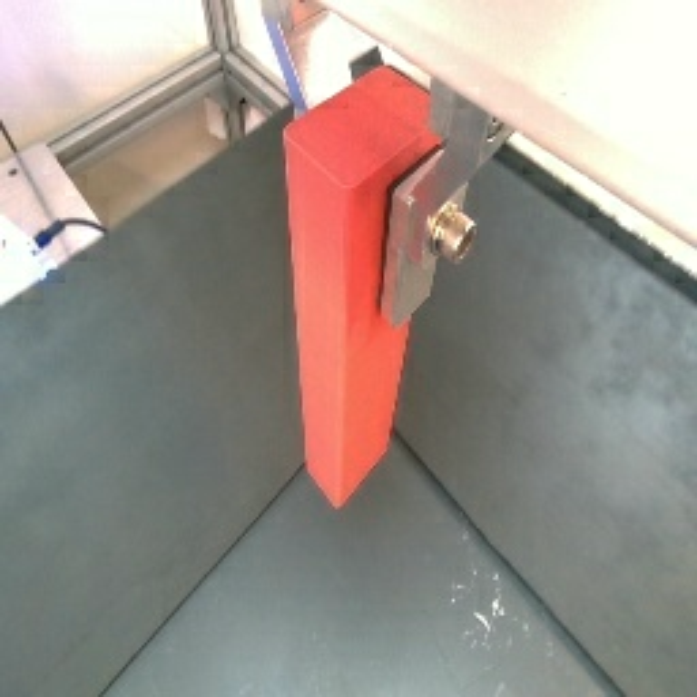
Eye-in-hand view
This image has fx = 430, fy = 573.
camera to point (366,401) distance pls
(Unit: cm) ~19.4 centimetres
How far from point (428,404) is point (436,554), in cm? ~9.7 centimetres
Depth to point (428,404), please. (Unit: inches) ~15.2 inches
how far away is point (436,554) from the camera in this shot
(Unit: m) ~0.365 metres
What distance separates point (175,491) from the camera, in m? ~0.330 metres
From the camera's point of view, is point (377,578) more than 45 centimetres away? no
